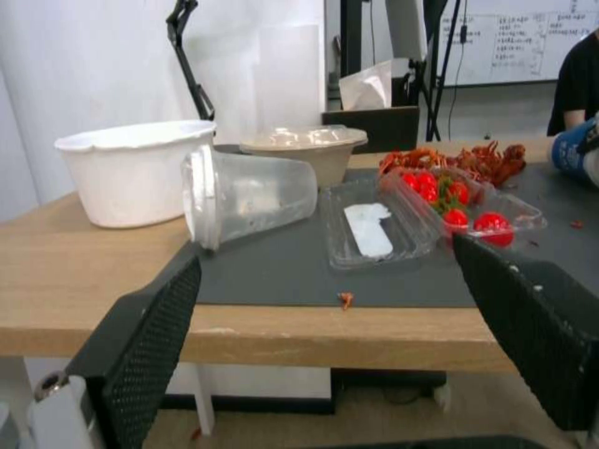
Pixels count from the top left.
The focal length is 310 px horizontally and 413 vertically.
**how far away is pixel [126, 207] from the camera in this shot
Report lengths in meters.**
0.421 m or so.

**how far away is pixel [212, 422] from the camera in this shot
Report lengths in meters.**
1.129 m or so.

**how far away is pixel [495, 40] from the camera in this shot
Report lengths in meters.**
2.290 m or so.

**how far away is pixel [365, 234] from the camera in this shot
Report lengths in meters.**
0.346 m or so.

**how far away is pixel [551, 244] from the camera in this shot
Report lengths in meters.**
0.323 m or so.

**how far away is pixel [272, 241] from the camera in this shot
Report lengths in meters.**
0.369 m or so.

